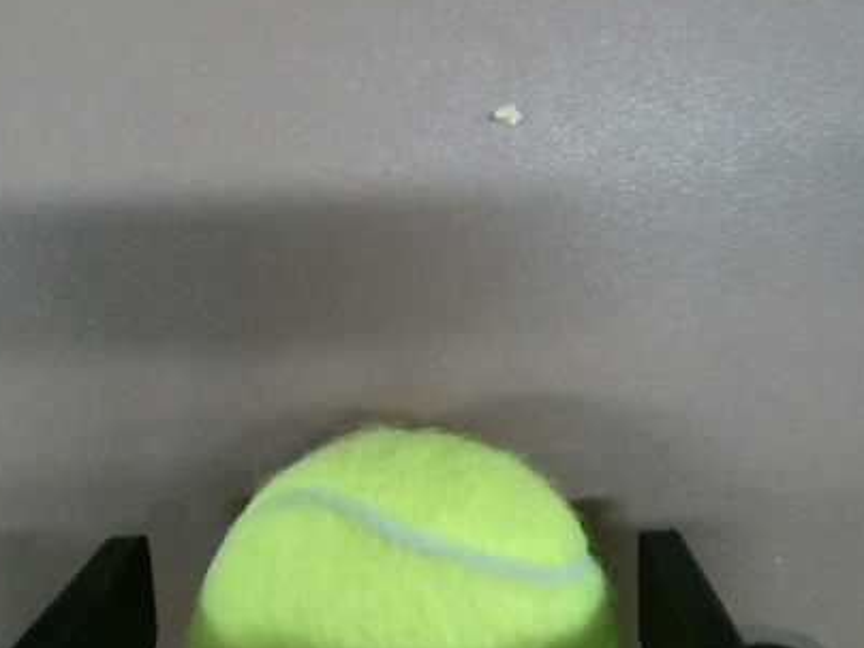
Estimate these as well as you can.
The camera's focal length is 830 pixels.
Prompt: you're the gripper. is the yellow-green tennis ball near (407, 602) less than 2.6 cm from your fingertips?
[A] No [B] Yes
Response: [A] No

